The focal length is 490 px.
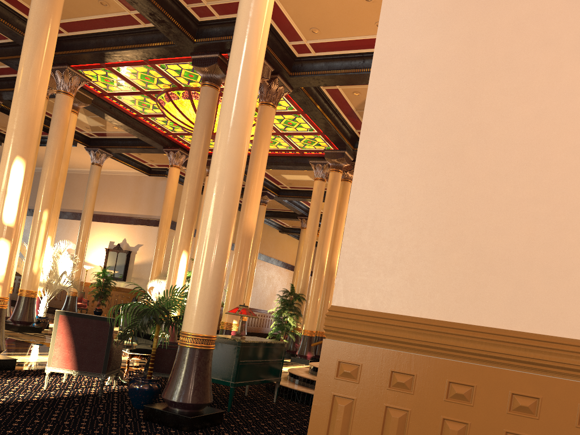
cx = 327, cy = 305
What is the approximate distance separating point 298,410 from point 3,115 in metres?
15.7

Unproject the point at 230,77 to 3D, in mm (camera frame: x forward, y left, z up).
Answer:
(5014, 1036, 2321)

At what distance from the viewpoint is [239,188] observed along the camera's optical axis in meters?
5.09

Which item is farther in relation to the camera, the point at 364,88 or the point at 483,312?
the point at 364,88

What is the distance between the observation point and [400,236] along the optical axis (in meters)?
2.81

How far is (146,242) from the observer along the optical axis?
20391 millimetres

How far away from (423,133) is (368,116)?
37 cm

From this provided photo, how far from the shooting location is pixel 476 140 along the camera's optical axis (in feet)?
8.87

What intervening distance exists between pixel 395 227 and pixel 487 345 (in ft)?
2.76

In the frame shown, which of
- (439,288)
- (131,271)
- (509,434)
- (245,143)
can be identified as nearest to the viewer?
(509,434)

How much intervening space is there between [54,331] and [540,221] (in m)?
5.13

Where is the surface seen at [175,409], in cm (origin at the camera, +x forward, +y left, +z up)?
(488, 150, -104)

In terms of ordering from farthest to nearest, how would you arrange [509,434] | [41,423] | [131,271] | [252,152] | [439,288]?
1. [131,271]
2. [252,152]
3. [41,423]
4. [439,288]
5. [509,434]

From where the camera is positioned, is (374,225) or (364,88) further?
(364,88)

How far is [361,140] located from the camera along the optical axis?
9.69ft

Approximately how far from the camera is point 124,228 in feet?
68.6

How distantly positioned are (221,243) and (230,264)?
784 inches

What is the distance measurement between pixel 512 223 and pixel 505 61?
90cm

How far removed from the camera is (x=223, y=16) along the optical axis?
8549 millimetres

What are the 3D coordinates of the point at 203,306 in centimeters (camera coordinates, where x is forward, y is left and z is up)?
(491, 125, -1)

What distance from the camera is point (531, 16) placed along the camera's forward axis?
2.65m

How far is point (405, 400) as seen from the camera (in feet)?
8.85

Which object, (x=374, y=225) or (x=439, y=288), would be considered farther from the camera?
(x=374, y=225)
